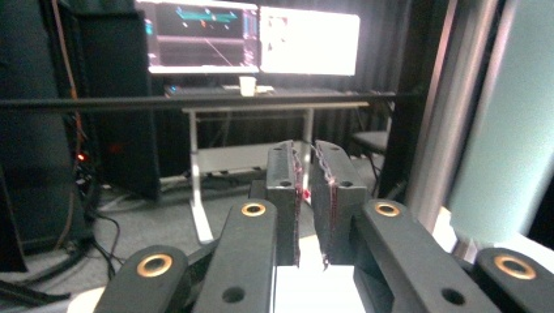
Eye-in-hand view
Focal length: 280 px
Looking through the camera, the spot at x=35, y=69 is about 1.05 m away.
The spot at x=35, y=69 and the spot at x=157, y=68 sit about 0.48 m from each other.
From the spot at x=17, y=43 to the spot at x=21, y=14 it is 0.10 m.
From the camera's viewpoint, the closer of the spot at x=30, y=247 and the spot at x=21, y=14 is the spot at x=21, y=14.
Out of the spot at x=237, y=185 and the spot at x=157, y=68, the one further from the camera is the spot at x=237, y=185.
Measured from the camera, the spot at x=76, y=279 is 1.22 m away.
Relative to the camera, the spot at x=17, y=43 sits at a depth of 1.01 m.
